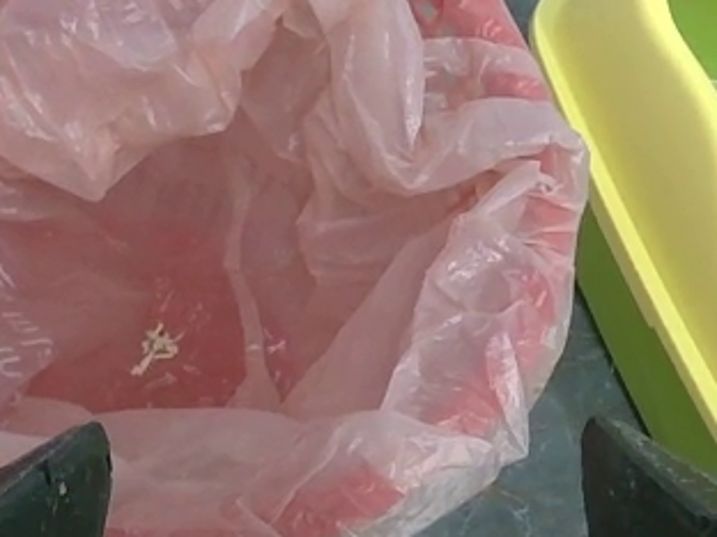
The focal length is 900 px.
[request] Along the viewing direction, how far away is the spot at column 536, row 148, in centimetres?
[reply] 25.8 centimetres.
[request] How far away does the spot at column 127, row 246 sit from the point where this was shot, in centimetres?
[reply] 40.2 centimetres.
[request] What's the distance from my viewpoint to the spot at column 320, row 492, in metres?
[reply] 0.197 metres.
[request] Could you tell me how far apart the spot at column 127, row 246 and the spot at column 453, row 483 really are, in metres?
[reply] 0.242 metres.
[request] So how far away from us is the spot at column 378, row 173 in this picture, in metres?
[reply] 0.275 metres.
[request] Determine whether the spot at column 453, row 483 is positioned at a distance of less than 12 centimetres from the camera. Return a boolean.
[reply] False
